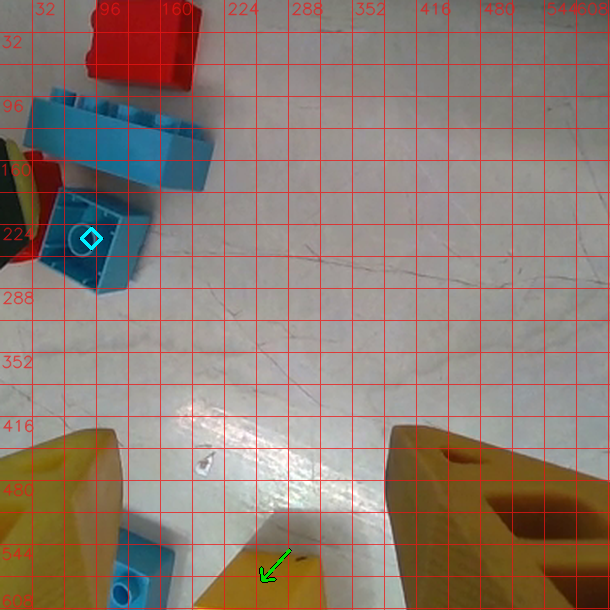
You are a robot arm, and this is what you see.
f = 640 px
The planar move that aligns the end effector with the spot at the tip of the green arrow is 0.2 inches to the right and 5.1 inches down.
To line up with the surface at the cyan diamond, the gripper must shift left.
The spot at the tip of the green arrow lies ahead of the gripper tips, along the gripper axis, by 2.8 inches.
